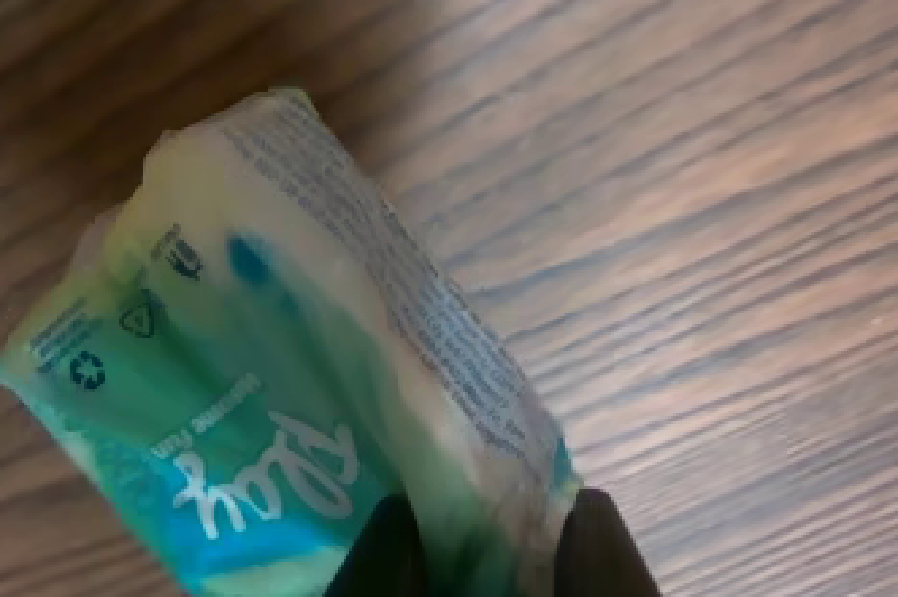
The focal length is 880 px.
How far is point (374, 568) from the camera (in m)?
0.07
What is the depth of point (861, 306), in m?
0.17
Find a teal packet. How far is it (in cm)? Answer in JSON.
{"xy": [258, 366], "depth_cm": 9.0}
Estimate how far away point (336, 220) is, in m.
0.09
